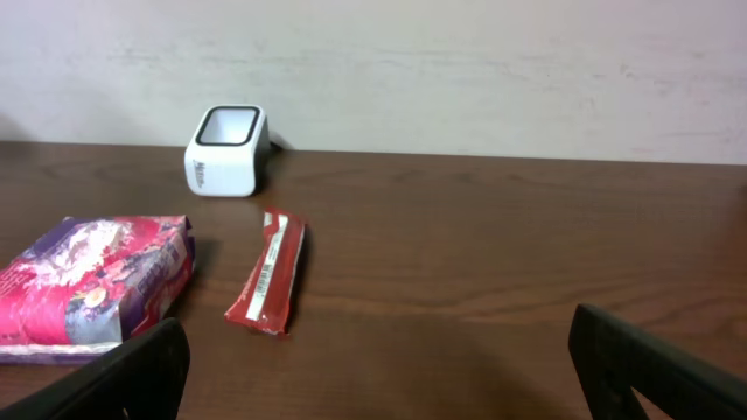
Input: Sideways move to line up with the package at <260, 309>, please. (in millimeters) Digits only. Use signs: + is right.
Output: -85
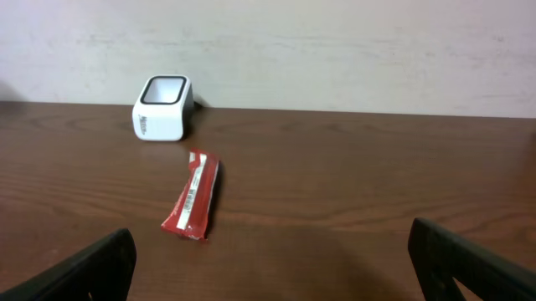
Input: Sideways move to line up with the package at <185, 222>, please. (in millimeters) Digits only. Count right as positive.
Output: -86
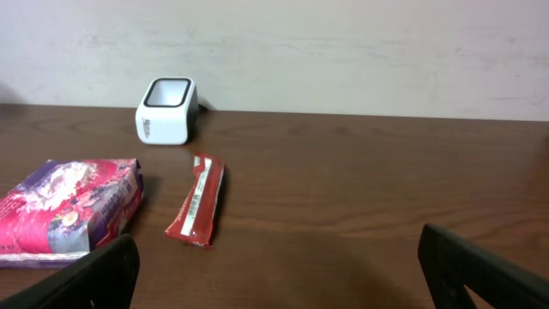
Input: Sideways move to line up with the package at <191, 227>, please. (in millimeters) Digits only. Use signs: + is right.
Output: -85
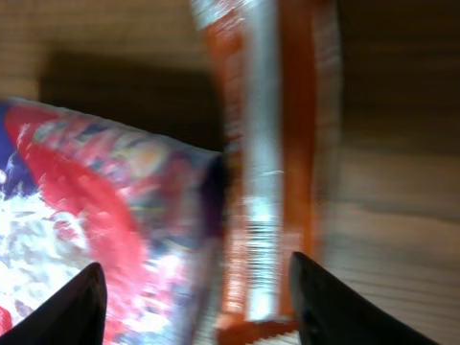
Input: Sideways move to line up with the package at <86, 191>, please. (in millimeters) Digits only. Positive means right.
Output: -36
